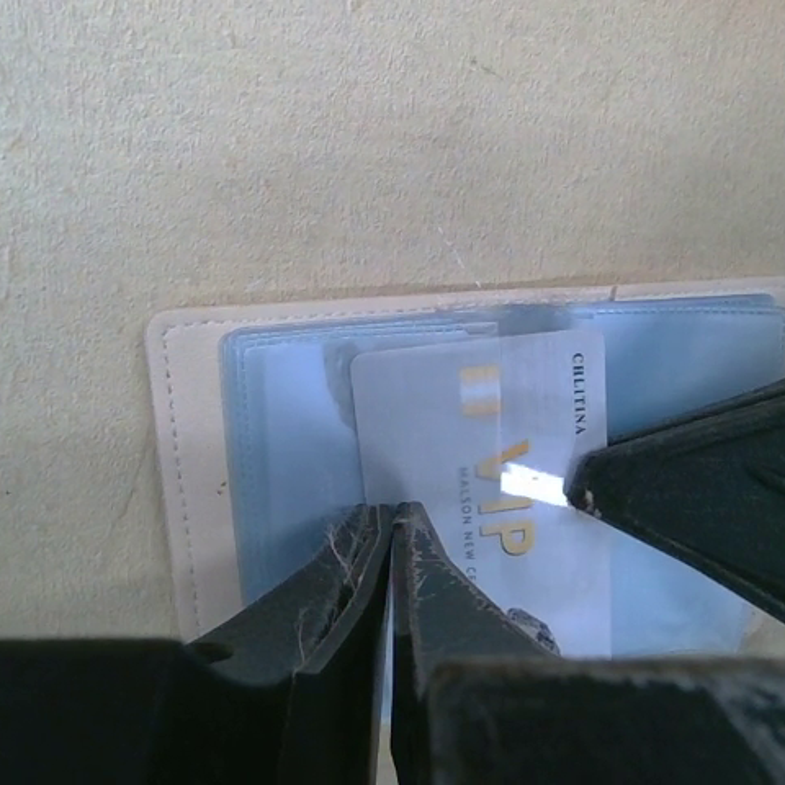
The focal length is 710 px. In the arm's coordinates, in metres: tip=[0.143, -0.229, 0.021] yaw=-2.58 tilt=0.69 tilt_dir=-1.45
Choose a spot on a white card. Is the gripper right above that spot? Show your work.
White card: pixel (476, 409)
Where the gripper would land: (375, 498)
Error right in the picture: about 0.021 m
Error up in the picture: about 0.021 m
Picture right, in the arm's axes = (cos(yaw), sin(yaw)) = (cos(-2.58), sin(-2.58)) = (-0.846, -0.533)
Picture up, in the arm's axes = (-sin(yaw), cos(yaw)) = (0.533, -0.846)
Move = error right * picture right + error up * picture up = 0.021 * (-0.846, -0.533) + 0.021 * (0.533, -0.846) = (-0.007, -0.029) m
Target = tip + move = (0.143, -0.229) + (-0.007, -0.029) = (0.136, -0.258) m
Length of the move = sqrt((-0.007)^2 + (-0.029)^2) = 0.030 m
Lined up (within 0.02 m)? 0.030 >= 0.02, so no
